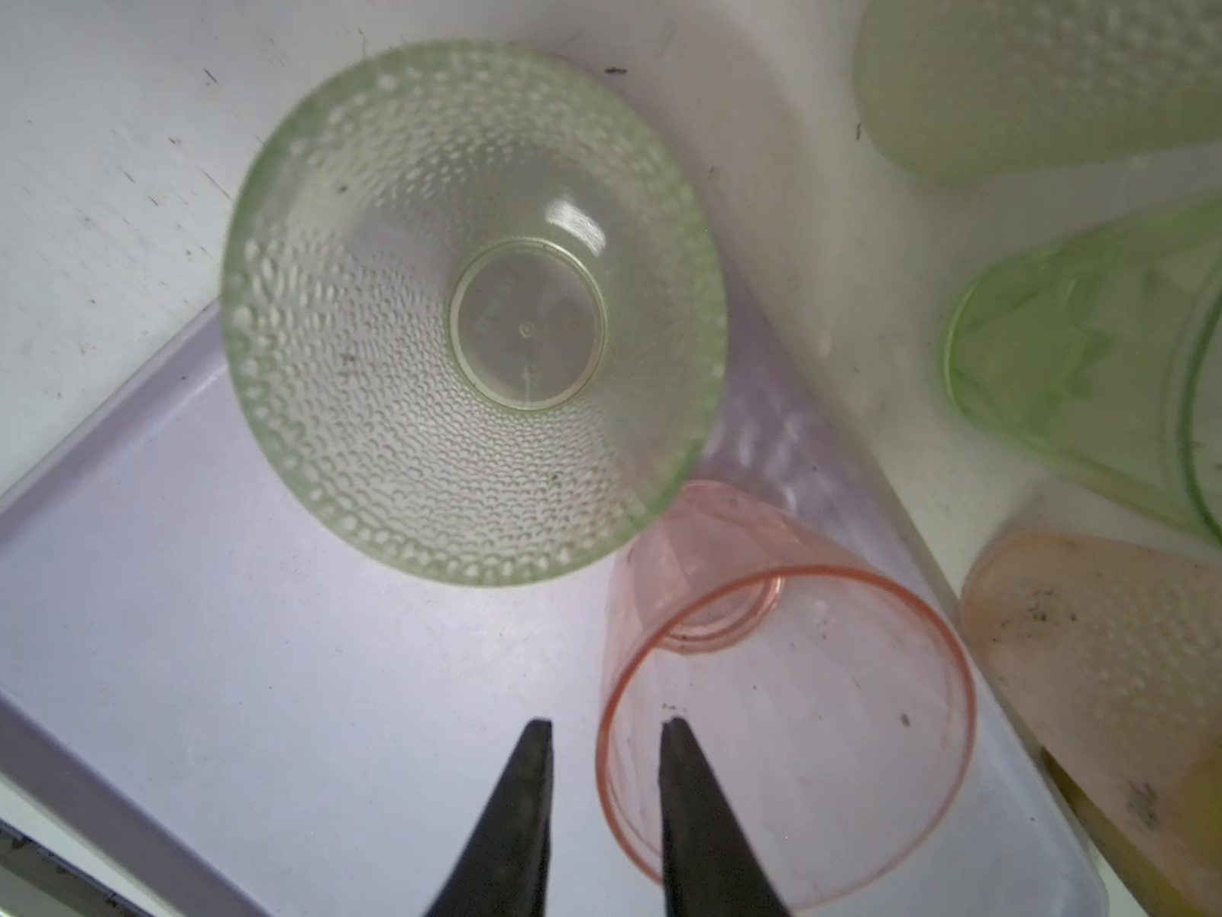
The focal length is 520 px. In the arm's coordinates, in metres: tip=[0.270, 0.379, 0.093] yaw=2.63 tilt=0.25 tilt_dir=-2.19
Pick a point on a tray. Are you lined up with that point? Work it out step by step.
Tray: pixel (261, 708)
Spot straight below the gripper: (602, 745)
Gap right in the image ≈ -0.113 m
Gap up in the image ≈ -0.048 m (as if seen from straight overhead; perspective puts the point's pixel above the landing spot)
Image right, in the arm's axes = (cos(yaw), sin(yaw)) = (cos(2.63), sin(2.63)) = (-0.872, 0.490)
Image up, in the arm's axes = (-sin(yaw), cos(yaw)) = (-0.490, -0.872)
Move = gap right · image right + gap up · image up = -0.113 · (-0.872, 0.490) + (-0.048) · (-0.490, -0.872) = (0.122, -0.014) m
New position = tip + move = (0.270, 0.379) + (0.122, -0.014) = (0.392, 0.365) m
Distance to move = √(0.122² + (-0.014)²) = 0.123 m
Lined up (within 0.02 m)? 0.123 ≥ 0.02, so no
